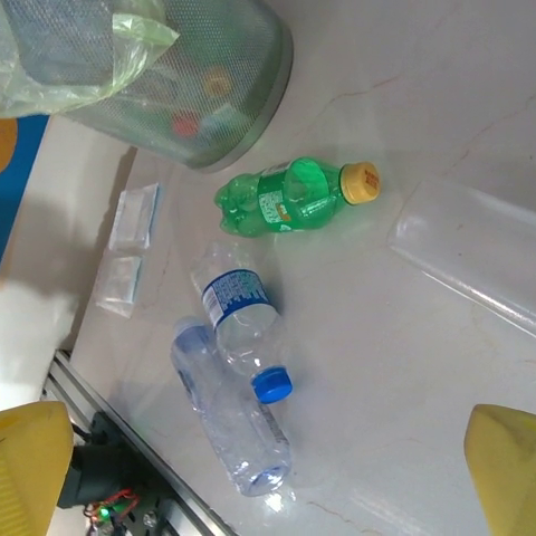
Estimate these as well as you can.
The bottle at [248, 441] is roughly 4.9cm across.
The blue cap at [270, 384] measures 2.9cm across.
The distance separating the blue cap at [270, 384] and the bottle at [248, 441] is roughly 4.8cm.
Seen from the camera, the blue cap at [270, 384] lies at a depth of 34.3cm.
